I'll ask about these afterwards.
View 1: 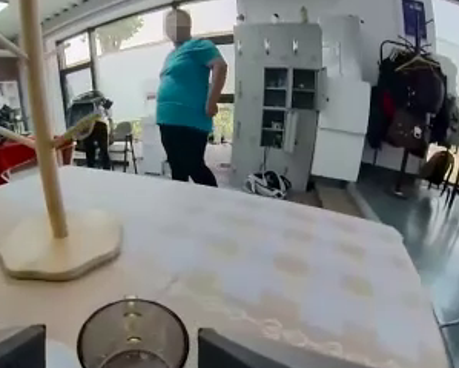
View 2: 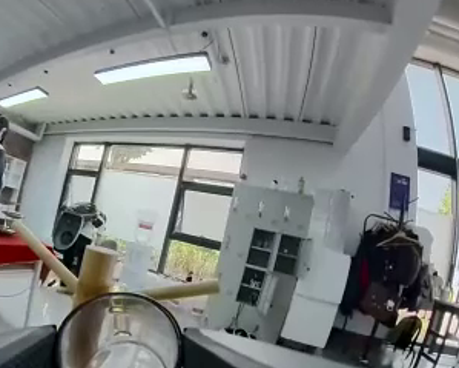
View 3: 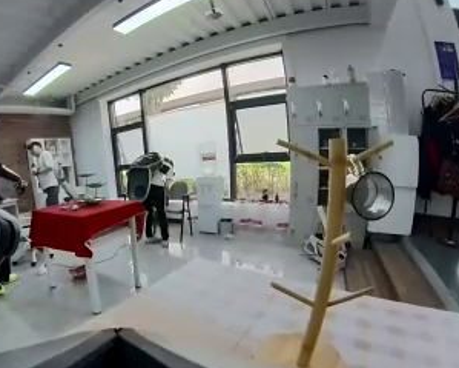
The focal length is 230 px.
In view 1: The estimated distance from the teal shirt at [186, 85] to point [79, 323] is 5.7 feet.
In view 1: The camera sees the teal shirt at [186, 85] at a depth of 5.5 feet.
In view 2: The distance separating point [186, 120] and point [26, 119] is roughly 12.2 feet.
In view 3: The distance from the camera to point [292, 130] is 9.8 feet.
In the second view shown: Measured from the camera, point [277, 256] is 9.0 feet away.
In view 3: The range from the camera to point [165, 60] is 12.2 feet.
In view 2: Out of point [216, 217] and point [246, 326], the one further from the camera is point [216, 217].
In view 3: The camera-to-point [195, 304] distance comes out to 1.7 feet.
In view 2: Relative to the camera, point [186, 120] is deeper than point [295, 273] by 3.4 feet.
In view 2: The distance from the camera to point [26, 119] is 12.5 feet.
